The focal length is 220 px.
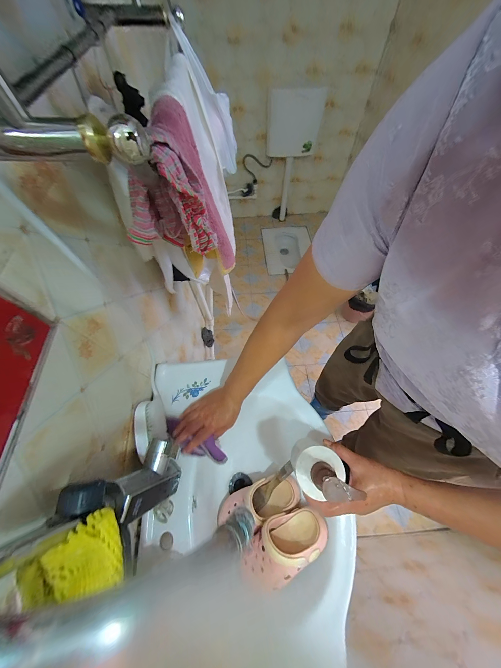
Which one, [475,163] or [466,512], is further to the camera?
[466,512]

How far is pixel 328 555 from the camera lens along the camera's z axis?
1.393 feet

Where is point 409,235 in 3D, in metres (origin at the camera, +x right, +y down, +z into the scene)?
(0.129, -0.079, 0.177)

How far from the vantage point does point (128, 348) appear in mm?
444

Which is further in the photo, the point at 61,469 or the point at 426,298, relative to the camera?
the point at 61,469

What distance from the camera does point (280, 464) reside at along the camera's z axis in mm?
559

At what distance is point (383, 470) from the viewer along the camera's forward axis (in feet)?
1.098

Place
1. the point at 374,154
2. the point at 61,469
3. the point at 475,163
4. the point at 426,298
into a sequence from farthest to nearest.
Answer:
the point at 61,469
the point at 426,298
the point at 374,154
the point at 475,163

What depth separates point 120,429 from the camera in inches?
15.91

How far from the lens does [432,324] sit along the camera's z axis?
207mm

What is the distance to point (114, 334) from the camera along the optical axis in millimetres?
401

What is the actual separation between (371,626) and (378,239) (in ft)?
2.798

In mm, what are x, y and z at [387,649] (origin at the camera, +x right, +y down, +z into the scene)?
(287, 662, 459)

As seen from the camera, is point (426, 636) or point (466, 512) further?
point (426, 636)

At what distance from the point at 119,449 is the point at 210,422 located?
168 millimetres

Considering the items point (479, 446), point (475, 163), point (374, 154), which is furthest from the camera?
point (479, 446)

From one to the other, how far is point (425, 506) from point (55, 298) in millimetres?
572

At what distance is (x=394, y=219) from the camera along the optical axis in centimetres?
17.7

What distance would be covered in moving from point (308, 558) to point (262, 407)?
286mm

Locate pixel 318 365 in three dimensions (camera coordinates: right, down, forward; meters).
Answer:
(0.425, 0.193, 1.358)

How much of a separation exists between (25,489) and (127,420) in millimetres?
200

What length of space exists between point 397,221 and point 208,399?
45.4 cm

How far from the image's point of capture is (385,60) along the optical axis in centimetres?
123.2
